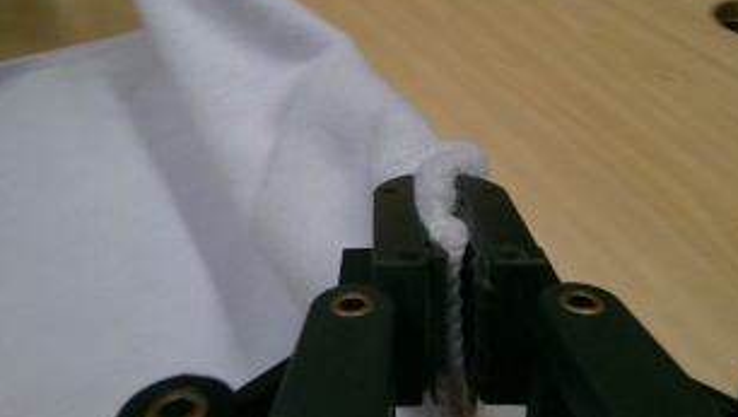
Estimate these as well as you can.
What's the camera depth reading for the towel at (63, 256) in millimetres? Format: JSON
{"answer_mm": 248}
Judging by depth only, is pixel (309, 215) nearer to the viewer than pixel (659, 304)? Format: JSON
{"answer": true}
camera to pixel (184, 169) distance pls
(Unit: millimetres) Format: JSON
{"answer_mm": 276}
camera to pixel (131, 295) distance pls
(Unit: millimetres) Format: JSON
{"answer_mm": 232}
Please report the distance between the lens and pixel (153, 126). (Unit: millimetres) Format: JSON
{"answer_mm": 300}
